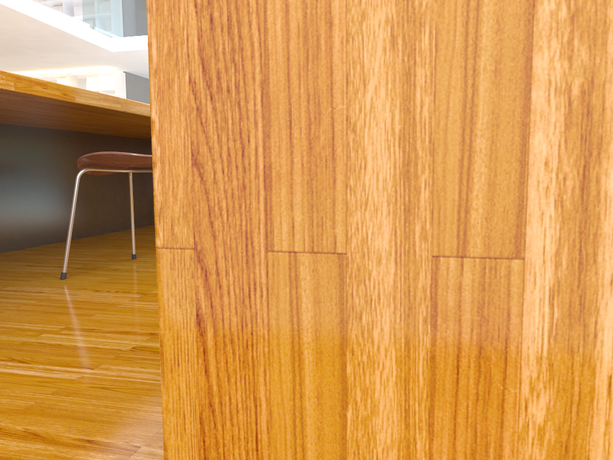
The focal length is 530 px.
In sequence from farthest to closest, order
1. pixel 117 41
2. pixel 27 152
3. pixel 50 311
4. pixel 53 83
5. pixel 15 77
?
1. pixel 117 41
2. pixel 27 152
3. pixel 53 83
4. pixel 15 77
5. pixel 50 311

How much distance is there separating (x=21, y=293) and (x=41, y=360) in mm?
638

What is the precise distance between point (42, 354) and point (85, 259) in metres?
1.18

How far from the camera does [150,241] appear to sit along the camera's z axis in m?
2.64

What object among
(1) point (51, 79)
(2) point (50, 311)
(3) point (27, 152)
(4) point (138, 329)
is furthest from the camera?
(1) point (51, 79)

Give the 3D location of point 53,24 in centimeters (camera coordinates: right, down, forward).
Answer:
(-360, -293, 756)

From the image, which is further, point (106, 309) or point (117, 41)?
point (117, 41)

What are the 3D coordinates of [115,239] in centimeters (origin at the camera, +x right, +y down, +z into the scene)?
(-99, 5, 275)

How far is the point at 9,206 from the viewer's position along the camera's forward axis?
2.33 m

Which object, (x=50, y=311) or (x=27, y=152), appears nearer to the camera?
(x=50, y=311)

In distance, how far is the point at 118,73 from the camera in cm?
1019

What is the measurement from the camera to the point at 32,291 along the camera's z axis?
1536 millimetres

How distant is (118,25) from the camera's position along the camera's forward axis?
346 inches

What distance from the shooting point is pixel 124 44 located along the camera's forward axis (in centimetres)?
866

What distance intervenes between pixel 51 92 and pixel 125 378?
1040 millimetres

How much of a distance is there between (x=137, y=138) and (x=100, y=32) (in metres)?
6.64

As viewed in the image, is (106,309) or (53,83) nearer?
(106,309)

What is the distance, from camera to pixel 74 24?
7.93 metres

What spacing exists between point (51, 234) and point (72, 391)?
1979 millimetres

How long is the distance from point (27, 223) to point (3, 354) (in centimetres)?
162

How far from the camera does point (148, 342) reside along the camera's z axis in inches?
41.7

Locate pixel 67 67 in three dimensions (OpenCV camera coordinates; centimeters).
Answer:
(-448, -305, 997)

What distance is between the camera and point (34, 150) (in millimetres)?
2467
